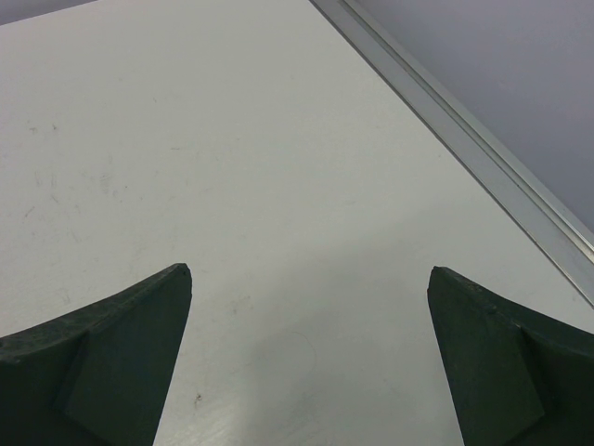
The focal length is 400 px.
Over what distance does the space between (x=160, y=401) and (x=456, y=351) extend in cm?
9.0

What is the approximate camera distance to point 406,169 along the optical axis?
287mm

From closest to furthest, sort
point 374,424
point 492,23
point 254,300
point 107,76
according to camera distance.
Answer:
point 374,424 → point 254,300 → point 492,23 → point 107,76

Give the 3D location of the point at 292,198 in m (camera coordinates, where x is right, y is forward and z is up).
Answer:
(-0.002, 0.280, 0.017)

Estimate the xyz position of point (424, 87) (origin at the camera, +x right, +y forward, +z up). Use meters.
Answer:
(0.114, 0.354, 0.121)

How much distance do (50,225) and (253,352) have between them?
0.17m

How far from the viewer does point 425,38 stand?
0.38 m

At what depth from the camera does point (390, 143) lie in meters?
0.30

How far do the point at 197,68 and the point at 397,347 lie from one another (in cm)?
28.8

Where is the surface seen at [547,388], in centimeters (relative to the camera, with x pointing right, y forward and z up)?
(4.7, 7.2, -3.1)

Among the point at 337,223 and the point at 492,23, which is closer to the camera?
the point at 337,223

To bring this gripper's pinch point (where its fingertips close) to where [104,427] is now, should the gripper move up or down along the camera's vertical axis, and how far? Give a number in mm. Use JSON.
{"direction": "down", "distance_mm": 27}

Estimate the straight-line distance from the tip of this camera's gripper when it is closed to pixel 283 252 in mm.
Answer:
109

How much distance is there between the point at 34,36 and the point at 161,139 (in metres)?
0.21

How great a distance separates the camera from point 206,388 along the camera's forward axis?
21.6 cm

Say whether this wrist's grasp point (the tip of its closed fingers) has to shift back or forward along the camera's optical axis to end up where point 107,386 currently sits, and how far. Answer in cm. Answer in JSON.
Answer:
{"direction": "back", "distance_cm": 5.8}

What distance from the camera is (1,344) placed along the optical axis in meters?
0.08

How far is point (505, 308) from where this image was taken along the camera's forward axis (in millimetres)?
97

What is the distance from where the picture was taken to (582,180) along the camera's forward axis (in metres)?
0.28

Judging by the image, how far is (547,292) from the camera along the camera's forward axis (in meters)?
0.23

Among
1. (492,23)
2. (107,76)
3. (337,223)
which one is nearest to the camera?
(337,223)

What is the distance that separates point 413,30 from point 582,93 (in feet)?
0.61

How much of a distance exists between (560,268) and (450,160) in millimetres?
102

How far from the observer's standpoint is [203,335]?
23.1 cm

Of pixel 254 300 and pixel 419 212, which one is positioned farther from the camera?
pixel 419 212

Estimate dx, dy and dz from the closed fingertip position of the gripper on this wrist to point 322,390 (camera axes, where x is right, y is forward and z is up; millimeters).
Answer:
(9, 62, -70)

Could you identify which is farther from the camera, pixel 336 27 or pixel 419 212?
pixel 336 27
